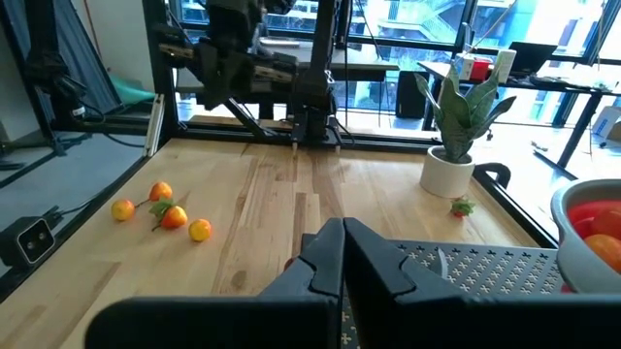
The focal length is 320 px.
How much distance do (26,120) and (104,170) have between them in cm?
92.8

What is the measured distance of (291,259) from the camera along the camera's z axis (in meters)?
0.44

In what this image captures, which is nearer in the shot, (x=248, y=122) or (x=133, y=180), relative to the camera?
(x=133, y=180)

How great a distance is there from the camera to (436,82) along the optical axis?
2603mm

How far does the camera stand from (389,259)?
0.07m

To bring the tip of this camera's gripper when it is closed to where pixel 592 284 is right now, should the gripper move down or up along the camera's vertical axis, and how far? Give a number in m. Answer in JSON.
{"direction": "down", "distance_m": 0.032}

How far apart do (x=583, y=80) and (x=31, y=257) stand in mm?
3233

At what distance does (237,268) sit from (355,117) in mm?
3202

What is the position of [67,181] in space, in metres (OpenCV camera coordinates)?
(-1.597, 0.053, 1.980)

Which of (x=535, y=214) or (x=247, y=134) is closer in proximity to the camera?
(x=535, y=214)

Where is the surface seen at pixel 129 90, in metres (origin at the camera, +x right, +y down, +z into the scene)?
(-1.898, -0.842, 3.146)

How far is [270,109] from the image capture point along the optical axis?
1106mm

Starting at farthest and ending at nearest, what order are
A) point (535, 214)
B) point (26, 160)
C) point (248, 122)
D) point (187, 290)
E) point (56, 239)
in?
point (26, 160)
point (248, 122)
point (535, 214)
point (56, 239)
point (187, 290)

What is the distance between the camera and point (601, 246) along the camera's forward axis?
0.21m

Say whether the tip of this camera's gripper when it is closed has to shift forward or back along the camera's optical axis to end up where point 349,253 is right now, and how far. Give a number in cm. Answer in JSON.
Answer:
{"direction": "back", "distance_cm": 2.3}

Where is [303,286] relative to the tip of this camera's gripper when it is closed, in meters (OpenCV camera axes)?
(-0.013, 0.003, -0.049)

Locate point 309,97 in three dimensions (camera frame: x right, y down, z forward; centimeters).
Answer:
(-1.8, -17.7, 72.8)

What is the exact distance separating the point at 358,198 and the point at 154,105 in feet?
1.66

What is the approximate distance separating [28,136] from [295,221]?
2.96m

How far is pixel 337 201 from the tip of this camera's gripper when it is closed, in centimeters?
47.7

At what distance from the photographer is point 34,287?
1.180ft

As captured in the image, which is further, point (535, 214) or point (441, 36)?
point (441, 36)

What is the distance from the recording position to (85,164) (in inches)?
87.00

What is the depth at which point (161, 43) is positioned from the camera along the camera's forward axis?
15.28 inches

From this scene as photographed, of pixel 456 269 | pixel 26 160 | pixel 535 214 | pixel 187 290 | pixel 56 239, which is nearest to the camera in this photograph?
pixel 456 269

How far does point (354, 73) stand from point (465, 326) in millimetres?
1157

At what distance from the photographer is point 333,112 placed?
771 mm
